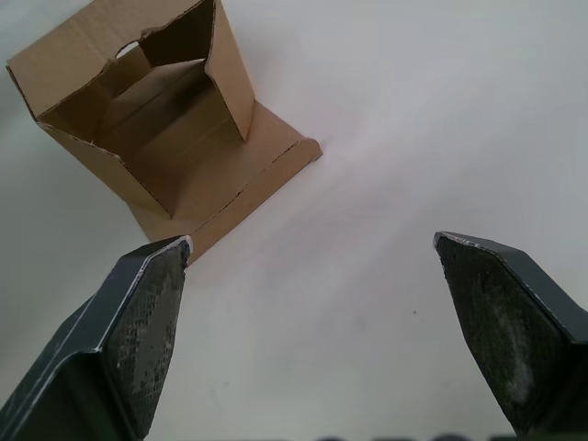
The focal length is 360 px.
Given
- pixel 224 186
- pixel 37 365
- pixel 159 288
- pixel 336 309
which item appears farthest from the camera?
pixel 224 186

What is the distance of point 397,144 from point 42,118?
162 mm

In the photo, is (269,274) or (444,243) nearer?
(444,243)

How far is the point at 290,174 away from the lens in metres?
0.183

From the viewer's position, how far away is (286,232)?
6.69 inches

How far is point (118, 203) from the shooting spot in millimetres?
211

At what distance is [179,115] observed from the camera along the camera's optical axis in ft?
0.751

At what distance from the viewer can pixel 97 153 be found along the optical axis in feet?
0.530

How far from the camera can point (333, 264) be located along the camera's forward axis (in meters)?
0.154

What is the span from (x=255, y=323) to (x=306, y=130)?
0.105 metres

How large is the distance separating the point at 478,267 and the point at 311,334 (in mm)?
77

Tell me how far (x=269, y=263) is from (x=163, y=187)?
8.3cm

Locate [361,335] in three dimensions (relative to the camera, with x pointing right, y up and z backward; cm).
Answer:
(2.4, -4.2, -12.9)

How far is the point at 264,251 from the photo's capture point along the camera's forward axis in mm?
169

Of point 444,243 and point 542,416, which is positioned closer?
point 542,416

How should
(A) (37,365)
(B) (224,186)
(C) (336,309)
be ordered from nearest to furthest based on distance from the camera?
(A) (37,365) < (C) (336,309) < (B) (224,186)

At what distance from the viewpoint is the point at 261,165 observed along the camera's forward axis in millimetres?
190

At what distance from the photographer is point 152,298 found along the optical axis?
0.072 m

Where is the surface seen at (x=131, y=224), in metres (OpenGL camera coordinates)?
(-0.091, -0.004, -0.201)

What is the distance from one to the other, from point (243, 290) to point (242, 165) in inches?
2.71

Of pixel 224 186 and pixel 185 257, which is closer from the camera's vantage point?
pixel 185 257

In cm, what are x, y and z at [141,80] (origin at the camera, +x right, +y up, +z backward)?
(-10.9, 9.9, -25.7)

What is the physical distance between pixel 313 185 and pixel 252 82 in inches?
3.61
